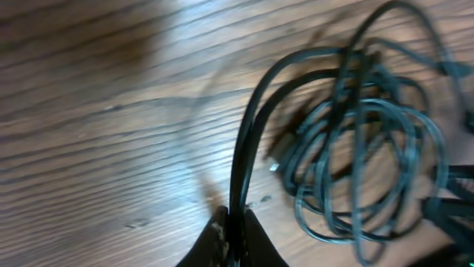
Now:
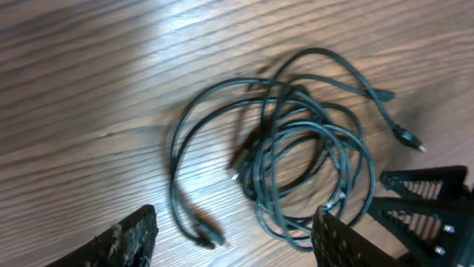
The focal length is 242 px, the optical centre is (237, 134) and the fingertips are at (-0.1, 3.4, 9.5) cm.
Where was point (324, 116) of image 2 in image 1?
[393, 94]
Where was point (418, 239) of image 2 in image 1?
out of view
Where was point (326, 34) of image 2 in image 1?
out of view
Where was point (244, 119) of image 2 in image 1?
[293, 93]
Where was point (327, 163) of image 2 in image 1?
[381, 151]
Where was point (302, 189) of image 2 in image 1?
[346, 182]
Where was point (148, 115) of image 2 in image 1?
[170, 83]
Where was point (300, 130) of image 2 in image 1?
[364, 109]
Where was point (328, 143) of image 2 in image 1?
[392, 127]
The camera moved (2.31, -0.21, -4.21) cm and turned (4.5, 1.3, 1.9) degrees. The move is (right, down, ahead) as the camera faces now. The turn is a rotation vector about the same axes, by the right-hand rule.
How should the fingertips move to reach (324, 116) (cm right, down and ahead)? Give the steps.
In image 1: (393, 94)
Lens distortion: small
Corrected for the turn = (393, 94) rotated by (-4.5, -1.3, -1.9) degrees = (383, 109)
Parallax in x = 383 − 324 = 59 px
Pixels from centre = 383 − 237 = 146 px
Depth = (focal length × move right − pixels from centre × move ahead) ÷ parallax = (242 × 2.31 − 146 × (-4.21)) ÷ 59 = (559.02 − (-614.66)) ÷ 59 = 1173.68 ÷ 59 = 19.9 cm
Right of the camera = (x − centre x) × depth ÷ focal length = (324 − 237) × 19.9 ÷ 242 = 7.2 cm
Down from the camera = (y − centre y) × depth ÷ focal length = (116 − 134) × 19.9 ÷ 242 = -1.5 cm
Offset = (right, down, depth) − fingertips = (7.2, -1.5, 19.9) − (-0.1, 3.4, 9.5) = (7.3, -4.9, 10.4) cm
Between the fingers? no
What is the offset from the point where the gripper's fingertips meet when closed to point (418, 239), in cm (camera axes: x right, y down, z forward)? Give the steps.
In image 1: out of view, so can't triangulate
Depth by eye ≈ 20.7 cm
Right of the camera ≈ 15.7 cm
Down from the camera ≈ 9.1 cm
Offset = (right, down, depth) − fingertips = (15.7, 9.1, 20.7) − (-0.1, 3.4, 9.5) = (15.8, 5.7, 11.2) cm
Between the fingers? no
